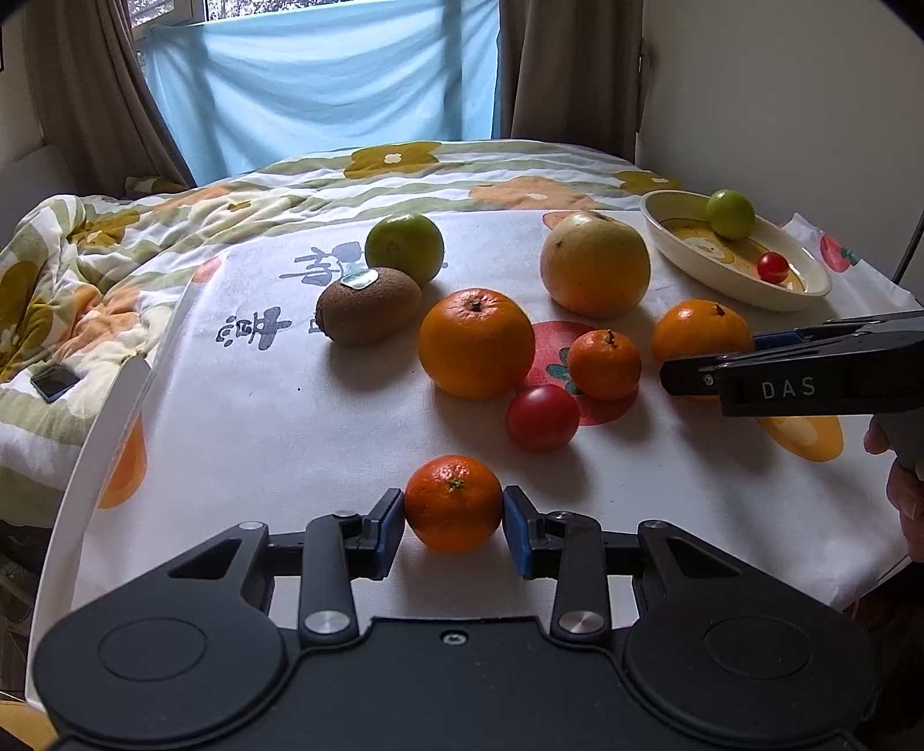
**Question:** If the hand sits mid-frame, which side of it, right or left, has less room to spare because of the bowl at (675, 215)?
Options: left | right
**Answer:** right

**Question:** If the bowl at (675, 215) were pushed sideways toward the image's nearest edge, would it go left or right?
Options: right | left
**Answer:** right

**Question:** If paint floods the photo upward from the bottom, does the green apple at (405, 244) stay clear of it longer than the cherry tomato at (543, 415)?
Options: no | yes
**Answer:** yes

